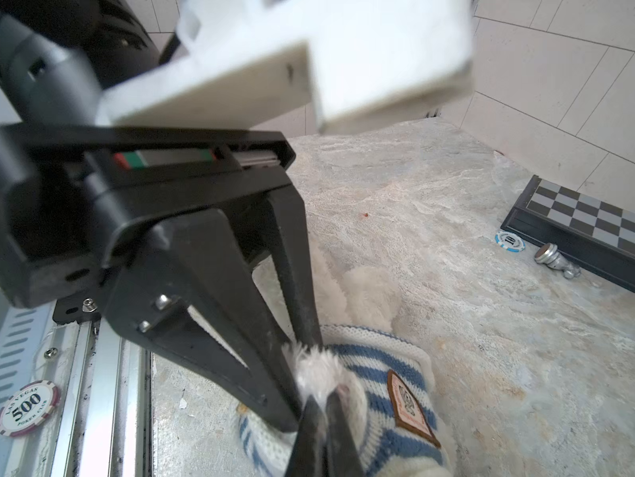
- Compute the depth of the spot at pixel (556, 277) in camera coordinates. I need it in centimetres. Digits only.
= 36.2
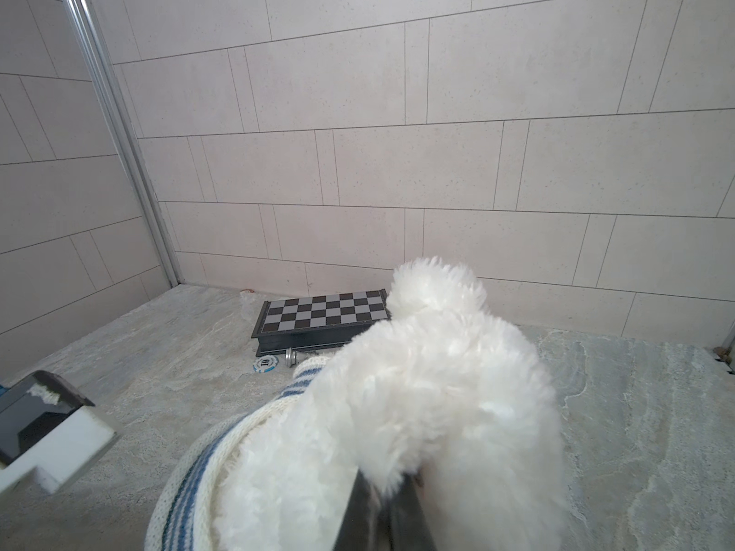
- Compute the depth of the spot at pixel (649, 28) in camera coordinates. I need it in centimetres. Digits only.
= 41.2
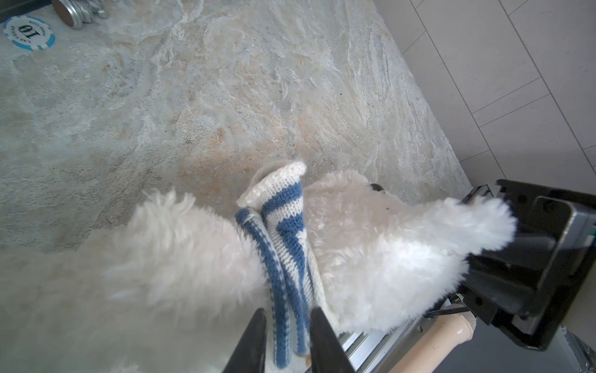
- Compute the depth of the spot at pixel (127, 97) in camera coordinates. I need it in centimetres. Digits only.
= 26.3
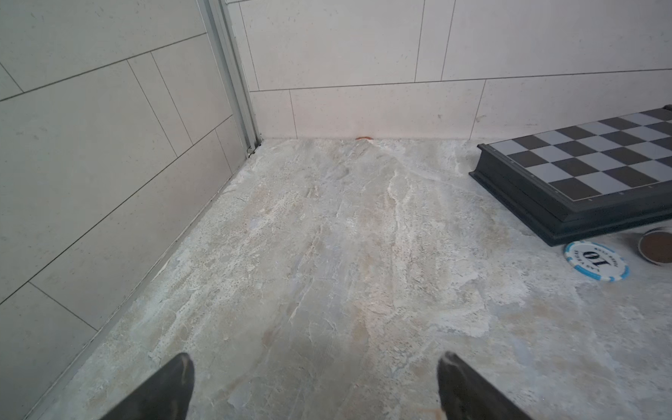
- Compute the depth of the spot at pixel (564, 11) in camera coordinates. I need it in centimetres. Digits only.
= 34.4
